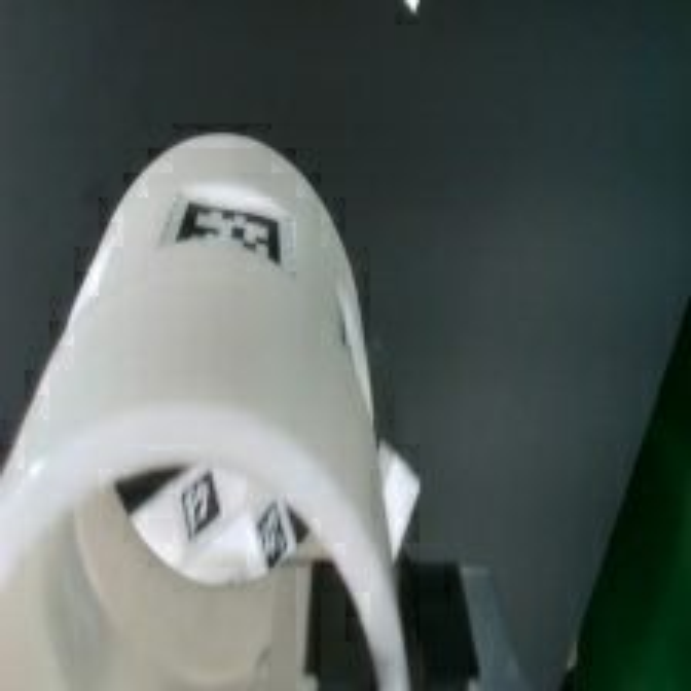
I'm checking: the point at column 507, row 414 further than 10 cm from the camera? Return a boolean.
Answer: true
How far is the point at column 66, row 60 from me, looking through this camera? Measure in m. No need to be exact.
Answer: 0.27 m from the camera.
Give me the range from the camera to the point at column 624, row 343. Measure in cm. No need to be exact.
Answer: Estimated at 37 cm.
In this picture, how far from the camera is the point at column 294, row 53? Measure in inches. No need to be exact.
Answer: Approximately 12 in.
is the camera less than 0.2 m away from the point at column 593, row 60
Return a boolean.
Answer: false
